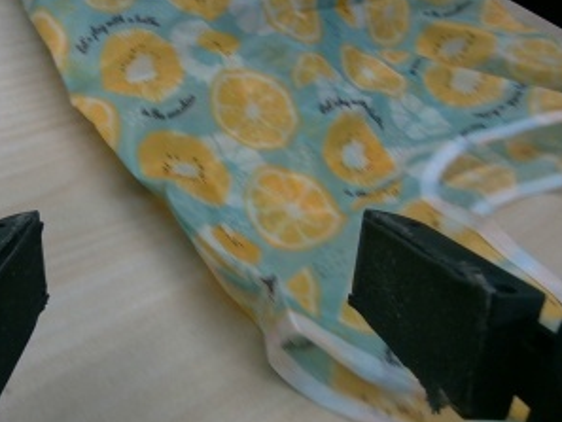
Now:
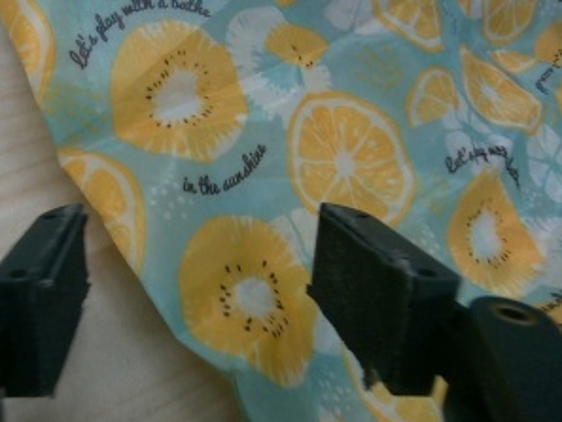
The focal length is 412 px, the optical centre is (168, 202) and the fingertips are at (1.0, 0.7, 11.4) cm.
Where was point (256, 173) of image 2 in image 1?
[188, 110]
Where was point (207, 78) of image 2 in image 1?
[158, 60]
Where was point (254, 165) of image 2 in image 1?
[187, 105]
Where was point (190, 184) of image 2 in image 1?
[146, 112]
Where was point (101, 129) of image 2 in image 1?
[95, 85]
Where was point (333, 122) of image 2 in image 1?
[244, 86]
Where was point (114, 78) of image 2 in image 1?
[102, 59]
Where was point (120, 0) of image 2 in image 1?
[105, 18]
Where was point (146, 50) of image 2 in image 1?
[121, 44]
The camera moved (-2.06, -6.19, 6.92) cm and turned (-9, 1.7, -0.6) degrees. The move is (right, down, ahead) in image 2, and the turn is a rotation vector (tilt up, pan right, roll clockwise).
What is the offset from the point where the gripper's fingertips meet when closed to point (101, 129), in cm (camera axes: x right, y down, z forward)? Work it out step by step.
In image 1: (95, 85)
Lens distortion: small
With the camera's turn undone = (95, 85) rotated by (9, -1.7, 0.6) degrees = (79, 9)
Disparity in y = 9 - 129 = -120 px
Pixels from centre = 9 - 202 = -193 px
Depth = (focal length * move down - pixels from centre * move ahead) / disparity = (412 * (-6.19) - (-193) * 6.92) / (-120) = (-2550.28 - (-1335.56)) / (-120) = -1214.72 / (-120) = 10.1 cm
Right of the camera = (x - centre x) * depth / focal length = (101 - 168) * 10.1 / 412 = -1.6 cm
Down from the camera = (y - centre y) * depth / focal length = (129 - 202) * 10.1 / 412 = -1.8 cm
From the fingertips = (right, down, depth) - fingertips = (-1.6, -1.8, 10.1) - (1.0, 0.7, 11.4) = (-2.6, -2.5, -1.3) cm
Is that point where the fingertips would close? no
